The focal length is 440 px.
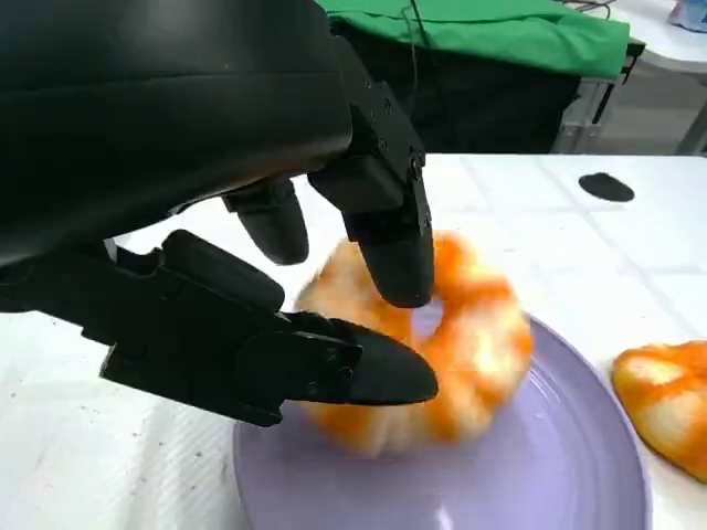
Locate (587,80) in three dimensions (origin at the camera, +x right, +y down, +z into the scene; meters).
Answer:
(0.358, -0.295, 0.677)

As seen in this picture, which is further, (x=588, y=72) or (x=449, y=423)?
(x=588, y=72)

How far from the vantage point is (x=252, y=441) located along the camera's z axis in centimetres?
20.7

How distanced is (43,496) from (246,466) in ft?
0.319

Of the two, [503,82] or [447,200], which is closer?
[447,200]

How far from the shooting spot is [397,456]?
0.730 ft

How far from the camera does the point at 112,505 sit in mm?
199

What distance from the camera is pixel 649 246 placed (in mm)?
395

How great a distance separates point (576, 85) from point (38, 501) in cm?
79.7

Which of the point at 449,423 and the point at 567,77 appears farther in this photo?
the point at 567,77

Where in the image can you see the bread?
(443, 342)

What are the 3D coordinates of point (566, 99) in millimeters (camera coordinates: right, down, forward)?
(333, -270, 696)

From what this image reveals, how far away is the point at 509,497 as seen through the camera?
0.212m

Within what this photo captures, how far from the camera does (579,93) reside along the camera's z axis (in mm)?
695

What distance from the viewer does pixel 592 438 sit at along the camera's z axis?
0.227m

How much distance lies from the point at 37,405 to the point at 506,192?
42.2 cm

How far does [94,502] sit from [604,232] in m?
0.434

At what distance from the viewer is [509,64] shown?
65.5 centimetres
